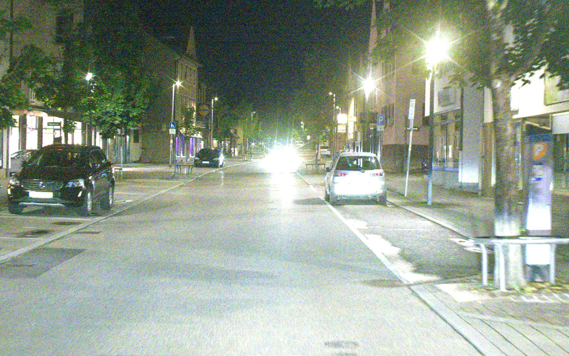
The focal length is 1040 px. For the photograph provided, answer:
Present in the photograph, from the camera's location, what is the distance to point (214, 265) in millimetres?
14884

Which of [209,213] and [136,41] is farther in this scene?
[136,41]

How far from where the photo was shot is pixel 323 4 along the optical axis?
15.5 m

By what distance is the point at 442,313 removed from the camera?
10.4 meters

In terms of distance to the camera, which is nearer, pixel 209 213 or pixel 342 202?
pixel 209 213

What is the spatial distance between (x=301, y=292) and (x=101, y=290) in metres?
2.31

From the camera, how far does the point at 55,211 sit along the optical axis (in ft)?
83.9

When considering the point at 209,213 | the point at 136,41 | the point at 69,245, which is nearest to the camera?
the point at 69,245

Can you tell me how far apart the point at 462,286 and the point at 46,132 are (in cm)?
5258

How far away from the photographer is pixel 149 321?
387 inches

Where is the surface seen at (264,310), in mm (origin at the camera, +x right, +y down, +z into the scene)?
(-203, 1357, 10837)

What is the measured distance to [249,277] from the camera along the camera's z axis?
13.5 metres

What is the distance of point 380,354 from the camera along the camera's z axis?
830cm

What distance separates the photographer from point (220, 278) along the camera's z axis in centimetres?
1338

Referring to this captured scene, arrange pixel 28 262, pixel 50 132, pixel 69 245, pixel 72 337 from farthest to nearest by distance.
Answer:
1. pixel 50 132
2. pixel 69 245
3. pixel 28 262
4. pixel 72 337

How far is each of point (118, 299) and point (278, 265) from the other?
390 cm

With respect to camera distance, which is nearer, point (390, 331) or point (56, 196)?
point (390, 331)

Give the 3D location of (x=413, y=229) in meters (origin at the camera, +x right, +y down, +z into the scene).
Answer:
(2.62, 1.05, 21.27)

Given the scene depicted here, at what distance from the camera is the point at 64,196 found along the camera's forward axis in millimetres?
23908

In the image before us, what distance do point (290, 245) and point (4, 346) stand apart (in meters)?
9.69

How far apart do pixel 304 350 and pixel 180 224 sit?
1449cm

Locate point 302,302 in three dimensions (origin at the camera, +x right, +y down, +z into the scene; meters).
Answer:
(0.20, 1.34, 11.34)

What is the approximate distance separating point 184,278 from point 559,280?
4.60 m
